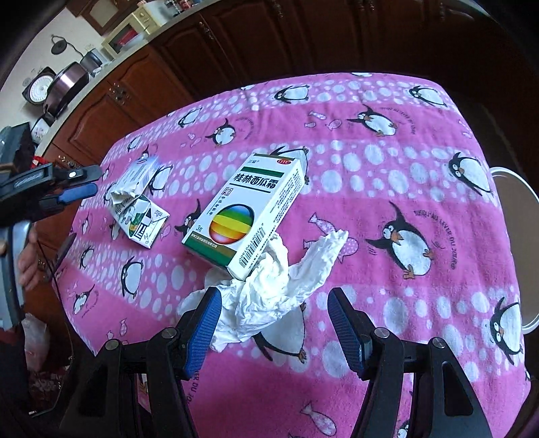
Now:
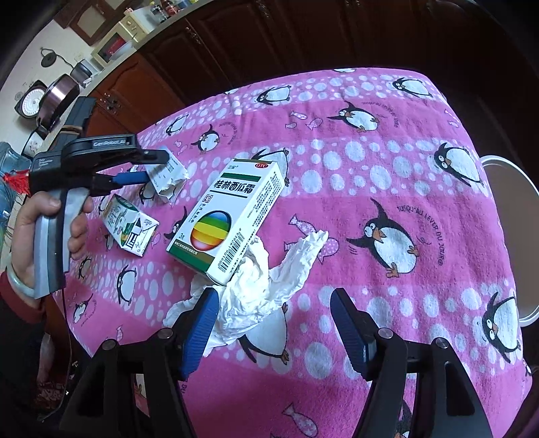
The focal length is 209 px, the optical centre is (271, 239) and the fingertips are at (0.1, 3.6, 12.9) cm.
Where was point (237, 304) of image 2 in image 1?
[257, 299]
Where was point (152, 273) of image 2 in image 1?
[160, 266]
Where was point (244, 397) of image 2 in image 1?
[258, 396]
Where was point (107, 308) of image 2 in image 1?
[110, 300]
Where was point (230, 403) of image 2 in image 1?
[242, 402]
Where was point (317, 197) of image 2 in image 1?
[337, 197]
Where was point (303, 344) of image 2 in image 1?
[321, 342]
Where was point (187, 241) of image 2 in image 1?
[205, 234]
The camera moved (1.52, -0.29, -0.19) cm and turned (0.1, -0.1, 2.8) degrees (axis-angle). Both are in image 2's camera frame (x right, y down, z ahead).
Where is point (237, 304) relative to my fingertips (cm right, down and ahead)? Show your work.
In image 1: (257, 299)
Lens distortion: small
With the camera's turn undone = (257, 299) rotated by (-0.1, 0.1, -2.8) degrees = (260, 300)
Disparity in x = 260 - 237 = 23 px
Pixels from centre = 260 - 271 = -11 px
Depth = (focal length * move right - pixels from centre * move ahead) / disparity = (209 * 1.52 - (-11) * (-0.19)) / 23 = (317.68 - 2.09) / 23 = 315.59 / 23 = 13.7 cm
Right of the camera ~ -2.3 cm
Down from the camera ~ 4.4 cm
Offset = (right, down, depth) - fingertips = (-2.3, 4.4, 13.7) - (0.1, 3.6, 12.9) = (-2.4, 0.8, 0.8) cm
Between the fingers? maybe
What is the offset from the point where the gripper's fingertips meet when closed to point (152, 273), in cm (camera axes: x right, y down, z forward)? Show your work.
In image 1: (160, 266)
Lens distortion: too large to triangulate
Depth ~ 20.4 cm
Right of the camera ~ -13.3 cm
Down from the camera ~ 3.8 cm
Offset = (right, down, depth) - fingertips = (-13.3, 3.8, 20.4) - (0.1, 3.6, 12.9) = (-13.4, 0.2, 7.5) cm
Between the fingers? no
